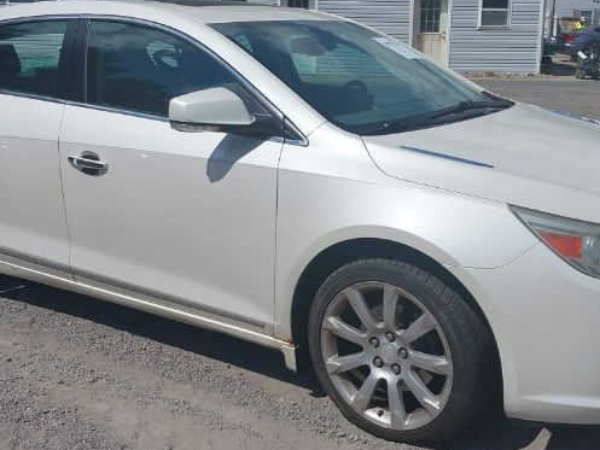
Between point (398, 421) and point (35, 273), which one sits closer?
point (398, 421)

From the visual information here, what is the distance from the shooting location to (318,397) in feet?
13.3

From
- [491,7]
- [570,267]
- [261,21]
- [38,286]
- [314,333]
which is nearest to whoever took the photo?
[570,267]

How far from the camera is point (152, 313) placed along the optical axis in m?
4.31

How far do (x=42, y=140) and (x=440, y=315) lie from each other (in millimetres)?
2237

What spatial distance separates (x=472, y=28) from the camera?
25.1 meters

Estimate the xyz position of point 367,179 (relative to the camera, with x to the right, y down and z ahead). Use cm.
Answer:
(27, -18, 347)

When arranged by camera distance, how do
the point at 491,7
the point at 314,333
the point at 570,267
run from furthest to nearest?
the point at 491,7, the point at 314,333, the point at 570,267

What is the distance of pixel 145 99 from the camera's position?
420cm

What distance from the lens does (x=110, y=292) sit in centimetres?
440

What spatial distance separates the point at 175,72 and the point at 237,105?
1.96 feet

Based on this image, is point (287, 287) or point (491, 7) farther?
point (491, 7)

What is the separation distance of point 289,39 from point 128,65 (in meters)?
0.79

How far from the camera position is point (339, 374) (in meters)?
3.70

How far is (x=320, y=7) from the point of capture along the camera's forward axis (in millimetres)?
24998

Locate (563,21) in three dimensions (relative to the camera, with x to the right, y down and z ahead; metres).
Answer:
(13.33, -10.33, 44.55)

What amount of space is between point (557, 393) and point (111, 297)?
2245 millimetres

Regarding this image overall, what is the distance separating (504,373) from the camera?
3.28m

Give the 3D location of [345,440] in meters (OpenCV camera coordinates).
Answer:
(0.19, 0.89, 3.65)

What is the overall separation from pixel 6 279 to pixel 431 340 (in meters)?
3.26

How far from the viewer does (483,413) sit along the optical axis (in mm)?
3701

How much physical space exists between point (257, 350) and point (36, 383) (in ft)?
3.60
